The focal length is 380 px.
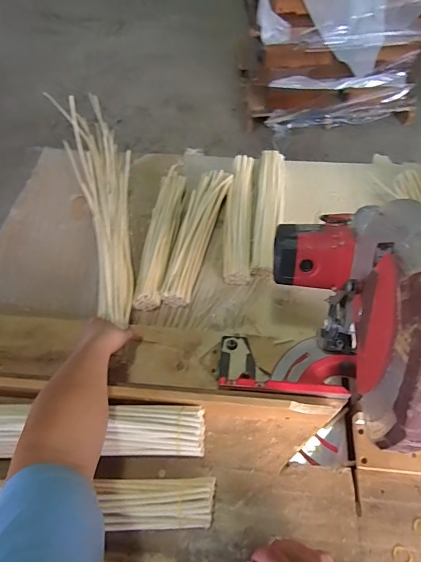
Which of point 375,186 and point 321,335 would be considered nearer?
point 321,335

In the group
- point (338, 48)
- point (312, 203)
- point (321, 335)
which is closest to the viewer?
point (321, 335)

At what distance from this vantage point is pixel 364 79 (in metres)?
2.074

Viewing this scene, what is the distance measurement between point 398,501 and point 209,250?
0.612 m

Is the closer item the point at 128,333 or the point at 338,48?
the point at 128,333

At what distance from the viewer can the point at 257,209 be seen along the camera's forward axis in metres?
0.934

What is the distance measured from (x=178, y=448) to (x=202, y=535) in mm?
113

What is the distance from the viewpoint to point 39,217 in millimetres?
1002

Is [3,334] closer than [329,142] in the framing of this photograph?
Yes

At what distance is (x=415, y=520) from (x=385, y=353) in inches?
11.76

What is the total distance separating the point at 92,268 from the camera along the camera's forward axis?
91.9cm

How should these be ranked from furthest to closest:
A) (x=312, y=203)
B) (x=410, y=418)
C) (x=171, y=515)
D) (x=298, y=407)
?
1. (x=312, y=203)
2. (x=298, y=407)
3. (x=171, y=515)
4. (x=410, y=418)

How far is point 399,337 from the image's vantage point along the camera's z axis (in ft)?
1.154

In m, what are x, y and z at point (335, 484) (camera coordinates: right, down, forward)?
(0.179, 0.289, 0.535)

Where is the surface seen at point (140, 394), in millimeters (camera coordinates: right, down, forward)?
(-103, 167, 570)

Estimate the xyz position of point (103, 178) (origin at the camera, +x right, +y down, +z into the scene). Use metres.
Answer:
(-0.280, -0.269, 1.019)

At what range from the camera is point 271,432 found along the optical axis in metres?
0.576

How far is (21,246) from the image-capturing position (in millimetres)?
952

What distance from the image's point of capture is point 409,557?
482mm

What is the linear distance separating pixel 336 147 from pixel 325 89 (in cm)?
32.0

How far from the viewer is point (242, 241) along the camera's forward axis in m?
0.882

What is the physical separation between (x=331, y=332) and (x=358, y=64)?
1.946 metres

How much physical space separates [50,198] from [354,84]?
185.1cm
